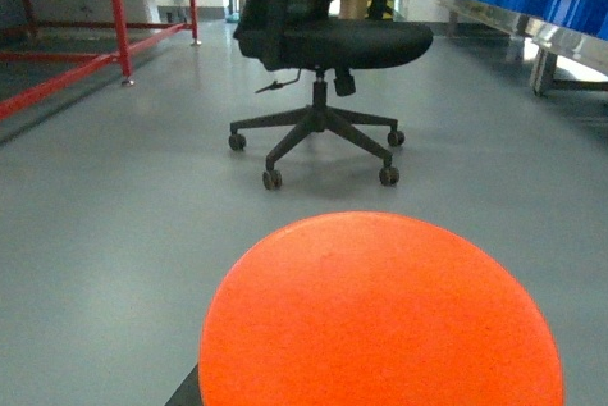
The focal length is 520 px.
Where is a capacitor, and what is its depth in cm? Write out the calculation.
Pixel: (383, 372)
Edge pixels: (200, 380), (563, 380)
Span in the image = 563 - 200 = 363 px
Physical span ≈ 4.6 cm
Depth = focal length * physical span / span in the image = 520 * 4.6 / 363 = 6.6 cm
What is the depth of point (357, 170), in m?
1.706
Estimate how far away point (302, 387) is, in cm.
6.2
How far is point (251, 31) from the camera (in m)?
1.505
